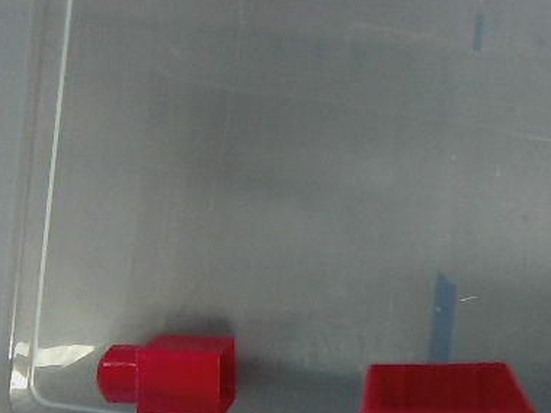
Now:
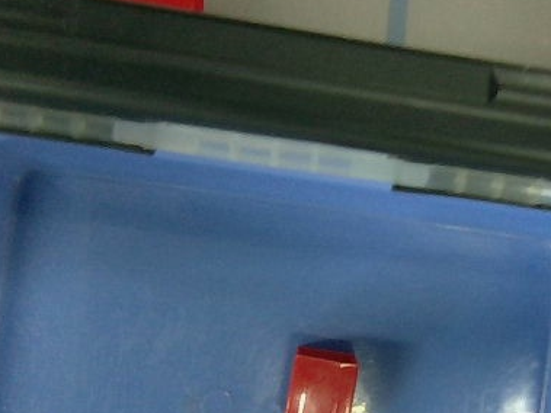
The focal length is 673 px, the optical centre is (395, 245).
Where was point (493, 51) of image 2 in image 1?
[549, 372]
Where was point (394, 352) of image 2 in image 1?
out of view
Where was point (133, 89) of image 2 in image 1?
out of view
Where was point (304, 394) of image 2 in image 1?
out of view
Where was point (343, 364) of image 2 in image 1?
out of view
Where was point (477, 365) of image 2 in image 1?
out of view
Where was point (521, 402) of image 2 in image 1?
out of view
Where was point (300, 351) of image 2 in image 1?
out of view
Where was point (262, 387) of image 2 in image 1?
out of view
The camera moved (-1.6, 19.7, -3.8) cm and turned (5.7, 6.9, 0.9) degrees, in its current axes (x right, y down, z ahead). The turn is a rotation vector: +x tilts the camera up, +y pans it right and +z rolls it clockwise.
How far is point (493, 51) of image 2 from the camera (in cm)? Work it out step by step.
In image 1: (549, 372)
Lens distortion: small
Corrected for the turn = (549, 372) rotated by (-5.7, -6.9, -0.9) degrees = (471, 438)
Disparity in y = 438 − 51 = 387 px
Pixels from centre = 438 − 245 = 193 px
Depth = (focal length × move down − pixels from centre × move ahead) ÷ disparity = (673 × 19.7 − 193 × (-3.8)) ÷ 387 = (13258.1 − (-733.4)) ÷ 387 = 13991.5 ÷ 387 = 36.2 cm
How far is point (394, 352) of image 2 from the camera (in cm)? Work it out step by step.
In image 1: out of view, so can't triangulate
Depth ≈ 35.4 cm
